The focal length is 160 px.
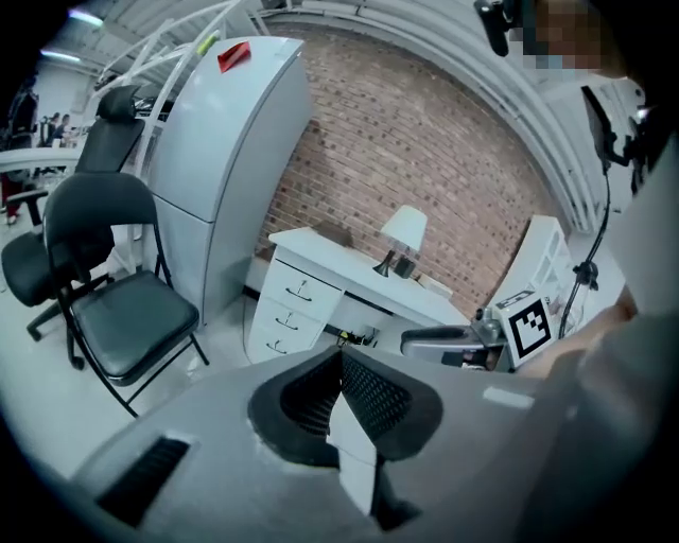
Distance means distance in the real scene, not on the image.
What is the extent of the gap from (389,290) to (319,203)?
0.770 metres

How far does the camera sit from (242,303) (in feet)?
3.718

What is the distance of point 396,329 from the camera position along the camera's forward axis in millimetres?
1082

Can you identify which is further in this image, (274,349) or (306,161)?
(306,161)

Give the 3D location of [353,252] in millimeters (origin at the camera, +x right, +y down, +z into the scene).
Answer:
(88, -99, 1030)

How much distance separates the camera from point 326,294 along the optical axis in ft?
2.111

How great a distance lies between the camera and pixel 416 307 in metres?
0.639

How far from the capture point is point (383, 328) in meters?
1.204

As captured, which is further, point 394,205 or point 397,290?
point 394,205

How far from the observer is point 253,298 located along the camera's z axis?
1.247 m

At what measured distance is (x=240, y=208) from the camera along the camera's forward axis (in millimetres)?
707

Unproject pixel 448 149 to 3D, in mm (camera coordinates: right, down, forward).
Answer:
(819, -907, 916)

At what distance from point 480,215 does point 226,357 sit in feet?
6.766

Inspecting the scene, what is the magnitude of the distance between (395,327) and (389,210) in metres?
0.846

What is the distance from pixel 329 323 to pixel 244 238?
92.7 cm

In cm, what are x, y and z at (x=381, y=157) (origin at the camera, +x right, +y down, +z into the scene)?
(28.6, -76.9, 96.9)

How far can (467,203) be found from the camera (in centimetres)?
103.8

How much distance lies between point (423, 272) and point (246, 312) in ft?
4.660

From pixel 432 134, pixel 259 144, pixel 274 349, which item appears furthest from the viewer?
pixel 432 134

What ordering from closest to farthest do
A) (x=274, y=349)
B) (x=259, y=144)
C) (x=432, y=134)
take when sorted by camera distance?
(x=259, y=144) → (x=274, y=349) → (x=432, y=134)

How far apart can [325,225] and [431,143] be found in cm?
100.5

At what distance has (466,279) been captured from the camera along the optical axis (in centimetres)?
124.0

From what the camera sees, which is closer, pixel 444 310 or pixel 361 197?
pixel 444 310
